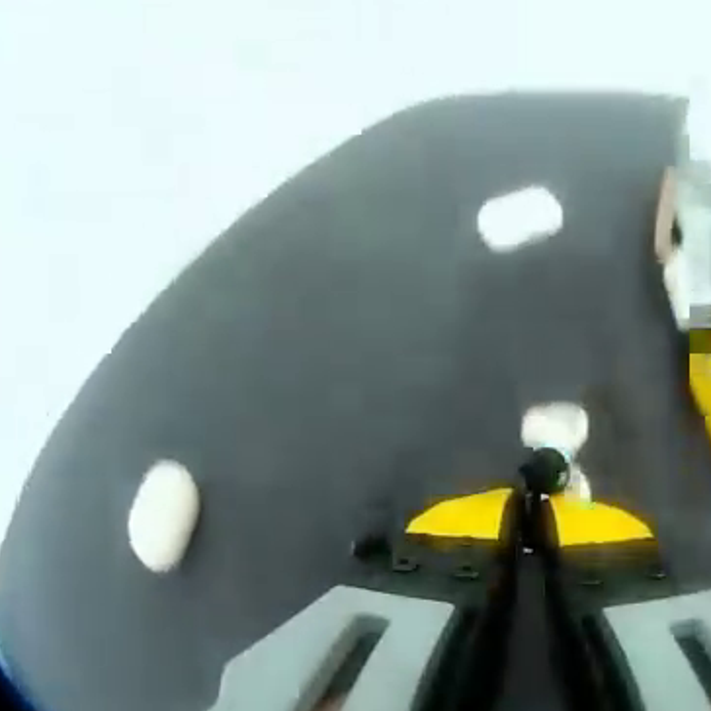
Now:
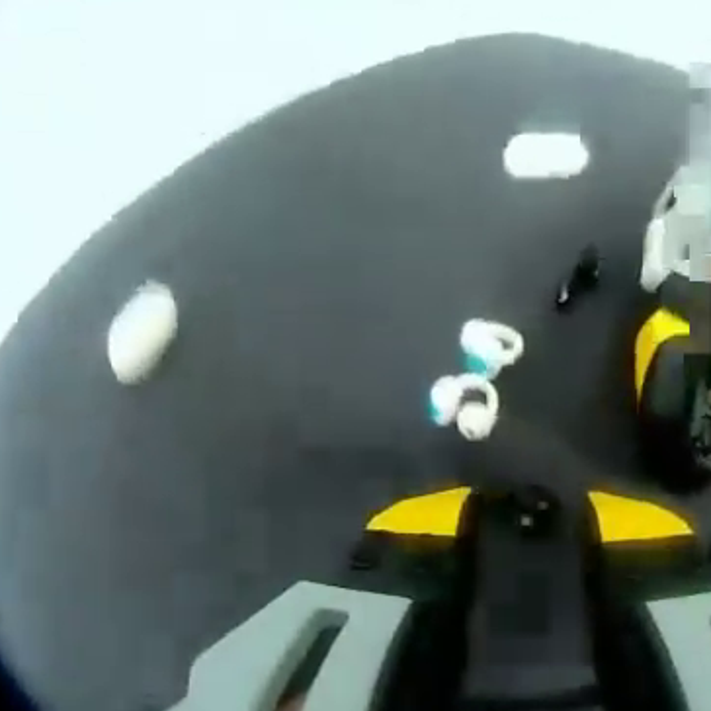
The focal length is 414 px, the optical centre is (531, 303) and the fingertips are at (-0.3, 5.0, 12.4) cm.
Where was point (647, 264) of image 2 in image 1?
[677, 307]
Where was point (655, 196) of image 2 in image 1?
[650, 235]
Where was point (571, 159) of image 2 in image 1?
[546, 217]
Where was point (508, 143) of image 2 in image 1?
[479, 214]
